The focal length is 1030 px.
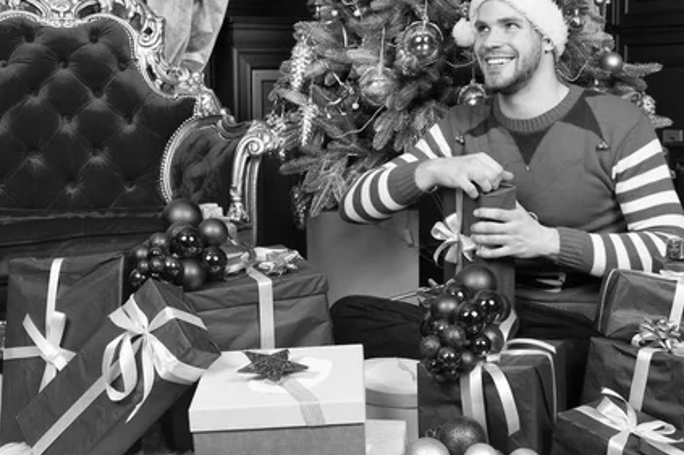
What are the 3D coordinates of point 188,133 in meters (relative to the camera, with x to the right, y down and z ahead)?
(-0.52, -0.32, 3.51)

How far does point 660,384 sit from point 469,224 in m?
0.59

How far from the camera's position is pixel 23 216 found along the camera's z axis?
3030 mm

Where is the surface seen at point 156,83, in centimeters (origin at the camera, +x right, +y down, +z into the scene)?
(-64, -49, 356)

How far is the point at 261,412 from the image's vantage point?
1.95m

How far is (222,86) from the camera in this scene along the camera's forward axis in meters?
4.18

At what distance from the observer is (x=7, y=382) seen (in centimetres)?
231

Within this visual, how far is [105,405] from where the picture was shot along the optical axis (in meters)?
2.13

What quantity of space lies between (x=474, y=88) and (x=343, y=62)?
48cm

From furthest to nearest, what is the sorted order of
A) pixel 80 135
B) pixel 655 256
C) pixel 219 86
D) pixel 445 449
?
pixel 219 86 → pixel 80 135 → pixel 655 256 → pixel 445 449

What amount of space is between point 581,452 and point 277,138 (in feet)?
5.22

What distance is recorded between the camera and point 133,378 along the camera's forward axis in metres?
2.08

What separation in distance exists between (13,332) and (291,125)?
4.81 feet

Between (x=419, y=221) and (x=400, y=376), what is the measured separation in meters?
1.64

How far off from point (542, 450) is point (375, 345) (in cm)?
70

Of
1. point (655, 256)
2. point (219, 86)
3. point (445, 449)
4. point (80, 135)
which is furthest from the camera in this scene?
point (219, 86)

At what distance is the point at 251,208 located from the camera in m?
3.24

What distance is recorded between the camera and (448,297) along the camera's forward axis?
216 cm

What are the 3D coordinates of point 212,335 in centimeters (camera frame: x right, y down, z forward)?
(-29, 25, 237)

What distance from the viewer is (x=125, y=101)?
353 cm

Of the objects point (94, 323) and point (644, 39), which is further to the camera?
point (644, 39)

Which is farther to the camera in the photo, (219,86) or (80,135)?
(219,86)
